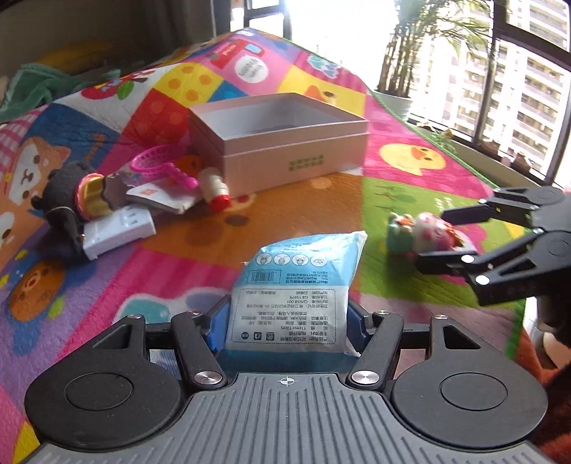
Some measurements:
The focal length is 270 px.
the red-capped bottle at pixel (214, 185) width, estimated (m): 0.026
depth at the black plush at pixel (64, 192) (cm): 21.3
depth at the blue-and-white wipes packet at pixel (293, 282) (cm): 12.8
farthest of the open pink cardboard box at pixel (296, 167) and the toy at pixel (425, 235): open pink cardboard box
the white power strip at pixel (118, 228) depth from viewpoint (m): 0.221
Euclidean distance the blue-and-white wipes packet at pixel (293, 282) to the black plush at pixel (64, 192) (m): 0.266
